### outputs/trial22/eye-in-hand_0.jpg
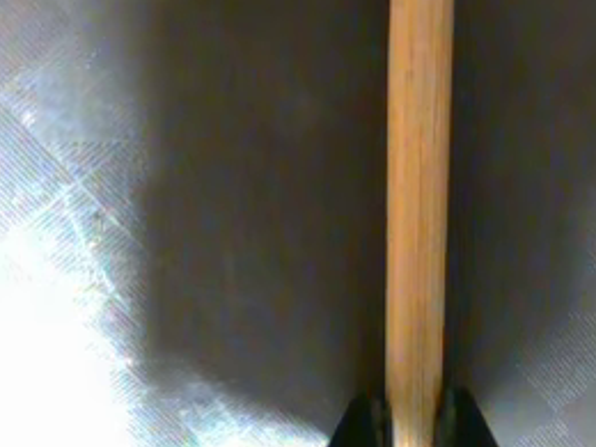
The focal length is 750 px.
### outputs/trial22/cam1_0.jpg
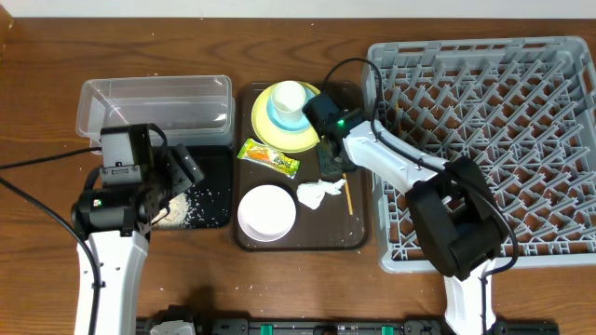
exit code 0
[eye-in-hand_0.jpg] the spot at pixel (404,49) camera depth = 8.0 centimetres
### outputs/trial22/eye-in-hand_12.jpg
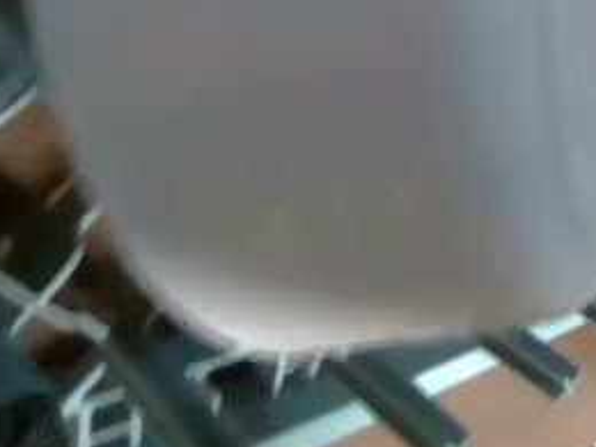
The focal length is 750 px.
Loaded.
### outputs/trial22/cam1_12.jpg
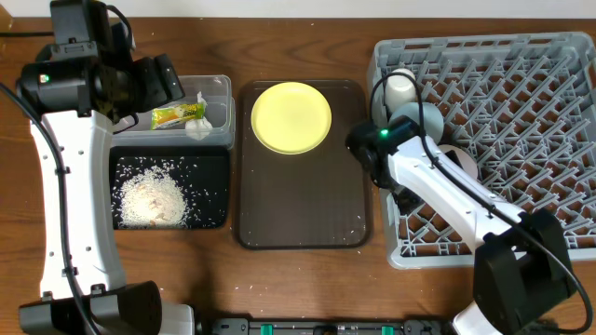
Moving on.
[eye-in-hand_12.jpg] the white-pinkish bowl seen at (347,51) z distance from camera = 7.3 centimetres
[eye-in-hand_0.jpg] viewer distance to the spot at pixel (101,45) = 8.4 centimetres
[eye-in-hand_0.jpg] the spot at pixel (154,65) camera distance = 8.5 centimetres
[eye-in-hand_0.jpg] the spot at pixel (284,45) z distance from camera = 8.3 centimetres
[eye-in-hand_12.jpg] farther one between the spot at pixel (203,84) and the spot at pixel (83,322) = the spot at pixel (83,322)
